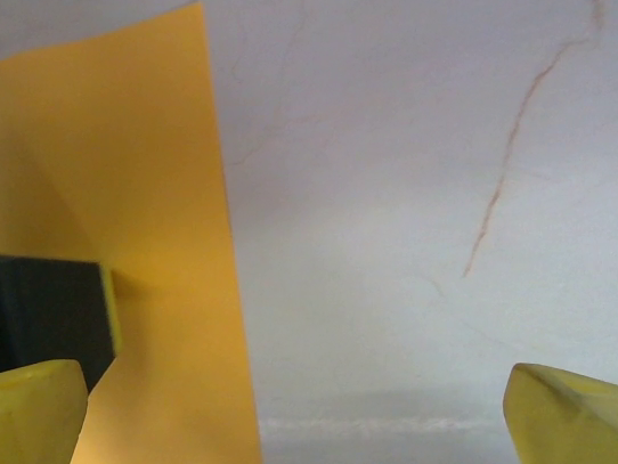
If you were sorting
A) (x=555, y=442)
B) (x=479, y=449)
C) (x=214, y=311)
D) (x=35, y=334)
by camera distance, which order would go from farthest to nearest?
(x=214, y=311)
(x=479, y=449)
(x=35, y=334)
(x=555, y=442)

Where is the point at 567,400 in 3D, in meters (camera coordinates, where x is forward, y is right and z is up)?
(0.077, 0.044, -0.029)

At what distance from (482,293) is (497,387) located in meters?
0.030

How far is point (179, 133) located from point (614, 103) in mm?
143

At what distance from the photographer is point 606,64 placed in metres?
0.128

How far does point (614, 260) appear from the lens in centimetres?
13.2

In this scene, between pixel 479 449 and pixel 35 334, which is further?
pixel 479 449

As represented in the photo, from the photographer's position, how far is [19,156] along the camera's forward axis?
0.650 ft

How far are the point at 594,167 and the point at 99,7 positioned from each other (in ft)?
0.621

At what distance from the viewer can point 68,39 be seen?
0.184m

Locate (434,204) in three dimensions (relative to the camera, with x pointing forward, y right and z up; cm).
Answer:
(14.6, 4.0, 0.9)

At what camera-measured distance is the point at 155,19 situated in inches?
6.70

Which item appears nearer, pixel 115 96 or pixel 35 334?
pixel 35 334

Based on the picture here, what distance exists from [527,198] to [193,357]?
0.135 metres

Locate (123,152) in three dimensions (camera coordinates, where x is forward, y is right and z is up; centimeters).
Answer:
(18.0, -7.6, 3.3)

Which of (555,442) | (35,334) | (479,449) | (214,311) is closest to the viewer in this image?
(555,442)

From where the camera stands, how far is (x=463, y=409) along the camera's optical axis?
14.9 centimetres

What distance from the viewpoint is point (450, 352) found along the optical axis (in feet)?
0.487

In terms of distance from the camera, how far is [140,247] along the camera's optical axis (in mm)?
182

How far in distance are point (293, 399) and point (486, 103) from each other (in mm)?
122

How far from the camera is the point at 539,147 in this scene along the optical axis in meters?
0.135

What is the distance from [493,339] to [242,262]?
9.0 cm
